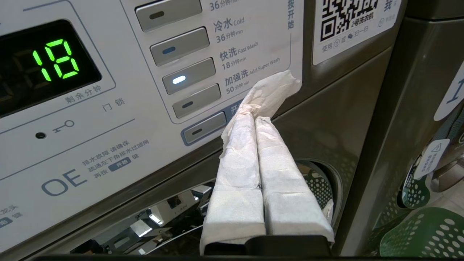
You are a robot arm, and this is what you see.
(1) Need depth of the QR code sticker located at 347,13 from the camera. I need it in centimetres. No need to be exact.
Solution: 17 cm
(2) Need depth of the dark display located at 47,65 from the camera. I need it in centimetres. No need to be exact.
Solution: 8 cm
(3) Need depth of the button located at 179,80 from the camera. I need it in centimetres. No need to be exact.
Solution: 12 cm
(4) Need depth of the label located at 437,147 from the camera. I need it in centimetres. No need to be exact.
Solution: 42 cm
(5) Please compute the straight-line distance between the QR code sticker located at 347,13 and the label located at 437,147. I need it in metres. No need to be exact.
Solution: 0.39 m
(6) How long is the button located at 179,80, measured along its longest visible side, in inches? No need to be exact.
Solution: 1 in
